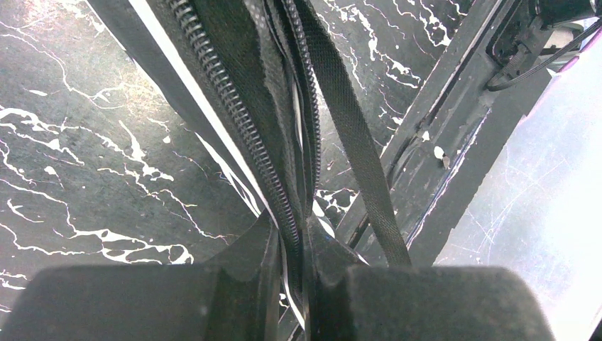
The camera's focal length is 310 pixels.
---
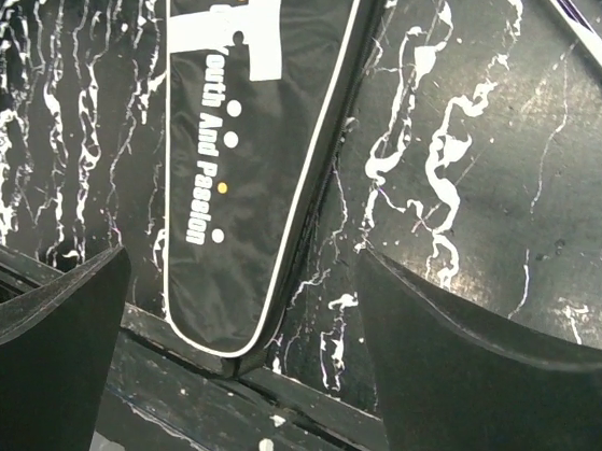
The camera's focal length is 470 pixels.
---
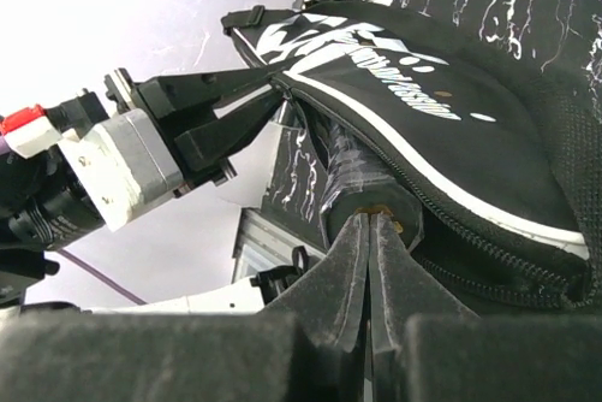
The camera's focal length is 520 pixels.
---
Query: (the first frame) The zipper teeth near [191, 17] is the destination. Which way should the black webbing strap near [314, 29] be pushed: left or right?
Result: Left
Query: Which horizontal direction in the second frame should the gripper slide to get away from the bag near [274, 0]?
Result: Left
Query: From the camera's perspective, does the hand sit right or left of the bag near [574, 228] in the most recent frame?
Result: Left
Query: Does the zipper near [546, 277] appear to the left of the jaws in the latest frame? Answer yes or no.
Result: No
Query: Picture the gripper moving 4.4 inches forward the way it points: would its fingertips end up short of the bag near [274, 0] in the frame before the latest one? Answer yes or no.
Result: Yes
